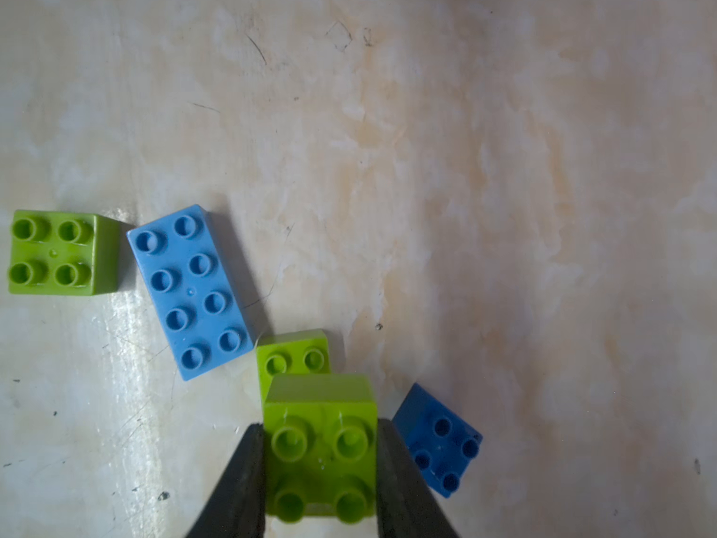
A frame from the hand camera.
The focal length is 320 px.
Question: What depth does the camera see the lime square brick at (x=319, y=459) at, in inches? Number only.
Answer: 3.5

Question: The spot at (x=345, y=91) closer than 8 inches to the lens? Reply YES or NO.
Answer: YES

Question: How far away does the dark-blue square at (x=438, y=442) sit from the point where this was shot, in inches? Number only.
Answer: 6.0

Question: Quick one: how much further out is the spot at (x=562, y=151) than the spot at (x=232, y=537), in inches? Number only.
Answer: 5.3

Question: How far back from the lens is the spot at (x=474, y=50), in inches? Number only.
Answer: 7.2

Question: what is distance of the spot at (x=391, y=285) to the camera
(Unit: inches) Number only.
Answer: 6.7

